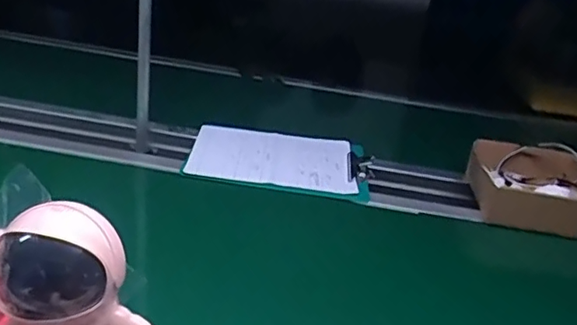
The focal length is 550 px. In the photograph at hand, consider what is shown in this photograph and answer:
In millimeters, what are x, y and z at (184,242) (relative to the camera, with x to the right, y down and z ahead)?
(-211, 163, 1120)

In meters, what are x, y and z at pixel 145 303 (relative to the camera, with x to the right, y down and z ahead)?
(-0.292, 0.289, 1.128)

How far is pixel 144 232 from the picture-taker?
1.094 meters

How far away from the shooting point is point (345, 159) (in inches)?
38.69

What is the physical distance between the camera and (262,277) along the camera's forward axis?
1.091m

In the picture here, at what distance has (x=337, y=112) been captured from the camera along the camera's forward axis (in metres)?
1.627

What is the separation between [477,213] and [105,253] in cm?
65.4

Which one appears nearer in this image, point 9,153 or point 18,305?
point 18,305

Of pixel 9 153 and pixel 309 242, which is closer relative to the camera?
pixel 9 153

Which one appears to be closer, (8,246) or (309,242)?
(8,246)

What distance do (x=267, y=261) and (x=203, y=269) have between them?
0.147 metres

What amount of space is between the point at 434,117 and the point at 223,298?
62.4 centimetres

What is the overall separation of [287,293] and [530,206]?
491 mm

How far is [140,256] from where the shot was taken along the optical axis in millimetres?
1108

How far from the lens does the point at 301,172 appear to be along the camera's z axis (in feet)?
3.045

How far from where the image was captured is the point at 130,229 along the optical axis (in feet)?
3.471

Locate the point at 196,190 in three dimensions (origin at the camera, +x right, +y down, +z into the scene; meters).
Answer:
(-0.179, 0.055, 1.069)

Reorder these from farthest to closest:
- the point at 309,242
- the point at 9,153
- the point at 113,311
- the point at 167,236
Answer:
the point at 167,236 → the point at 309,242 → the point at 9,153 → the point at 113,311

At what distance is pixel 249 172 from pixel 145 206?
1.065 ft

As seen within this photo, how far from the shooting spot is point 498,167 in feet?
2.988

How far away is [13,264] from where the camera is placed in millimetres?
354

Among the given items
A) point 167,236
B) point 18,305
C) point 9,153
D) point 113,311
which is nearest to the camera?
point 18,305

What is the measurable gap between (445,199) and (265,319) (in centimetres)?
45.6
